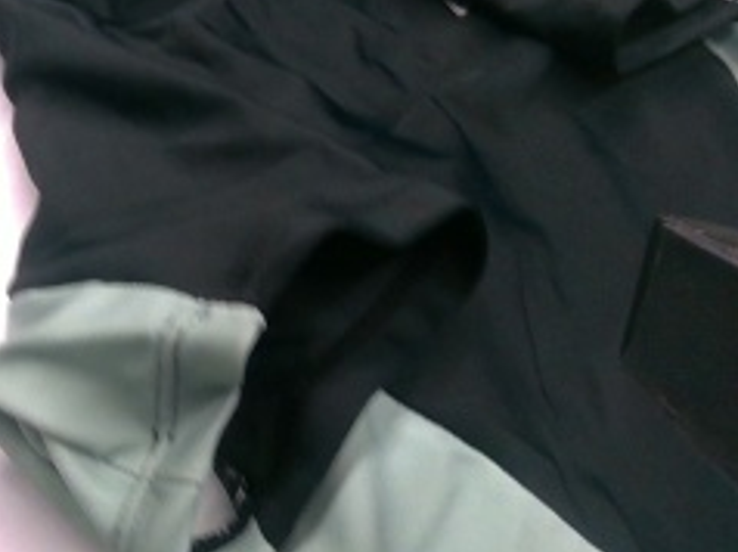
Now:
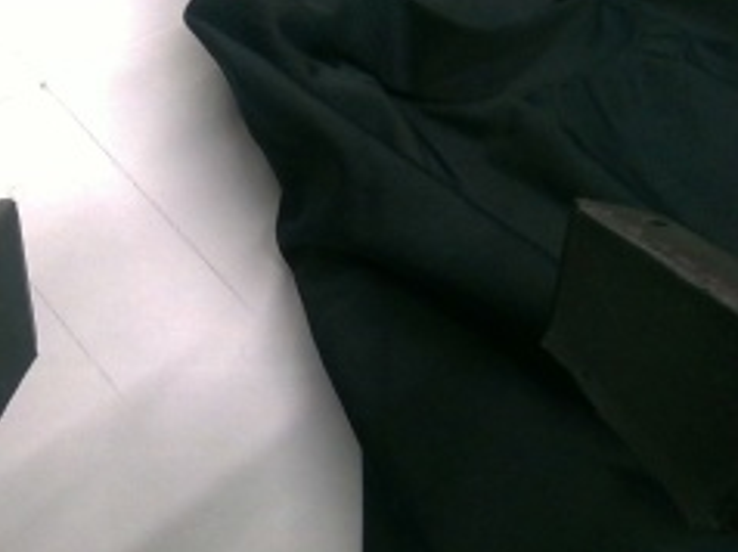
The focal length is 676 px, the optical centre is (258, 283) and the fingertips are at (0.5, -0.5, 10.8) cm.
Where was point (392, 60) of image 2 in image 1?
out of view
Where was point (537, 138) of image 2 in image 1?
[188, 32]
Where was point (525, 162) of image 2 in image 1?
[181, 47]
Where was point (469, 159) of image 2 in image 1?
[147, 48]
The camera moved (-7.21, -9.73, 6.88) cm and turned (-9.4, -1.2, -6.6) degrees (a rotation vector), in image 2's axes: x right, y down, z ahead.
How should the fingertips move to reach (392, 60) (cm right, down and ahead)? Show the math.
Same point in image 1: out of view, so can't triangulate
Estimated depth ≈ 15.7 cm
Right of the camera = (x - centre x) * depth / focal length = (392 - 258) * 15.7 / 676 = 3.1 cm
Down from the camera = (y - centre y) * depth / focal length = (60 - 283) * 15.7 / 676 = -5.2 cm
From the fingertips = (right, down, depth) - fingertips = (3.1, -5.2, 15.7) - (0.5, -0.5, 10.8) = (2.6, -4.7, 4.9) cm
Between the fingers? no
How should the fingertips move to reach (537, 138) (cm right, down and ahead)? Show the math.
Same point in image 1: (188, 32)
Lens distortion: small
Without the rotation = (188, 32) rotated by (9.4, 1.2, 6.6) degrees = (236, -109)
Parallax in x = 236 - 537 = -301 px
Pixels from centre = 236 - 258 = -22 px
Depth = (focal length * move right - pixels from centre * move ahead) / parallax = (676 * (-7.21) - (-22) * 6.88) / (-301) = (-4873.96 - (-151.36)) / (-301) = -4722.6 / (-301) = 15.7 cm
Right of the camera = (x - centre x) * depth / focal length = (537 - 258) * 15.7 / 676 = 6.5 cm
Down from the camera = (y - centre y) * depth / focal length = (138 - 283) * 15.7 / 676 = -3.4 cm
From the fingertips = (right, down, depth) - fingertips = (6.5, -3.4, 15.7) - (0.5, -0.5, 10.8) = (6.0, -2.9, 4.9) cm
Between the fingers? no
